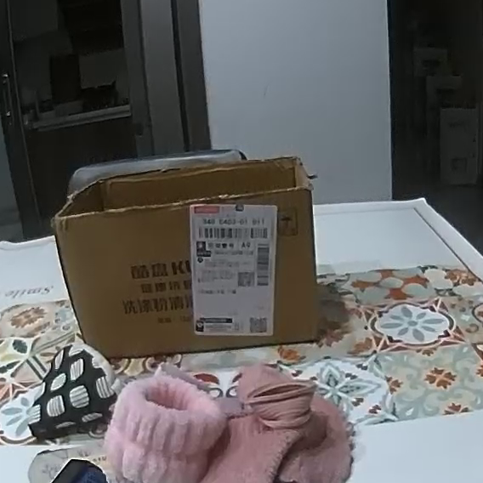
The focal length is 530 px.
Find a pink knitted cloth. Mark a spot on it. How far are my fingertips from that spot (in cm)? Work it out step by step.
Where the fingertips would meet: pixel (324, 453), depth ≈ 12.9 cm
Pink knitted cloth: pixel (164, 431), depth ≈ 29.4 cm
Ahead = object depth − fingertip depth = 29.4 − 12.9 = 16.5 cm
Right of the fingertips ≈ -9.3 cm
Down from the fingertips ≈ 3.5 cm
Total distance = √(ahead² + right² + down²) = √(16.5² + (-9.3)² + 3.5²) = 19.3 cm
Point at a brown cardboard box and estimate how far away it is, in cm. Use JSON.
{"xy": [126, 251], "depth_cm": 43.7}
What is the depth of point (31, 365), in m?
0.49
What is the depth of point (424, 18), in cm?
352.6
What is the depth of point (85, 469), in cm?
10.0
